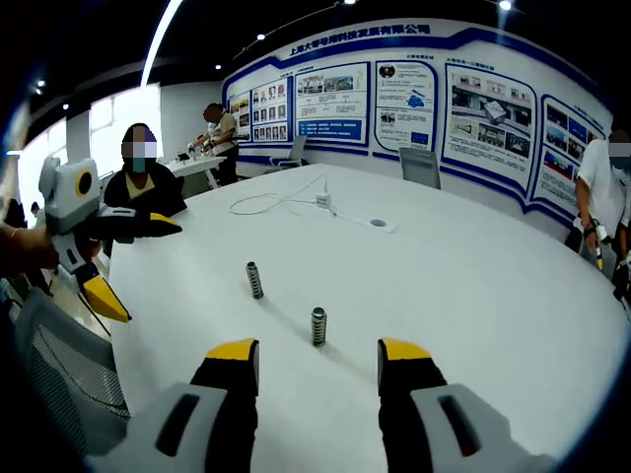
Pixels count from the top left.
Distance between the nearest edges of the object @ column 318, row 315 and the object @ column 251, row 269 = 10.4 cm
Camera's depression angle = 29°
